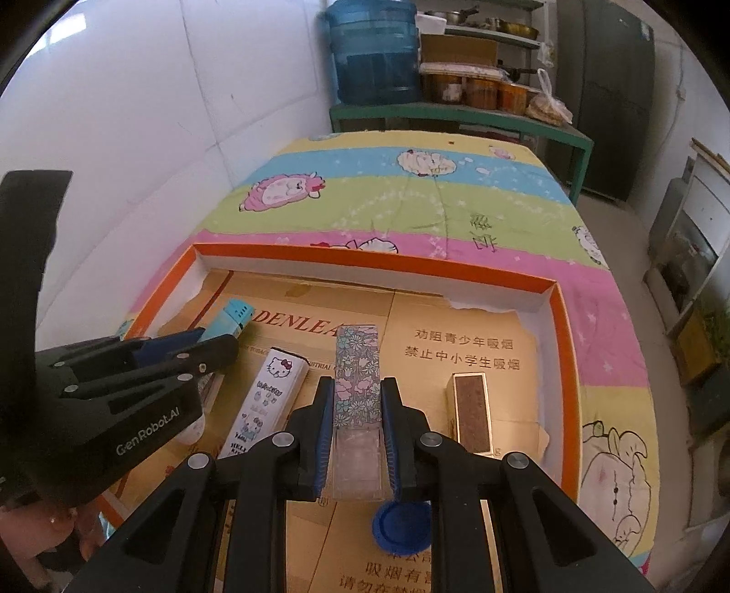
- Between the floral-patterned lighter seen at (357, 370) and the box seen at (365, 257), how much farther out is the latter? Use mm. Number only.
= 71
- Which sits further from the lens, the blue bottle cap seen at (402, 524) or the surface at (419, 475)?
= blue bottle cap seen at (402, 524)
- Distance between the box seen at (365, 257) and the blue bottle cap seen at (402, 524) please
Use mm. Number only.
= 162
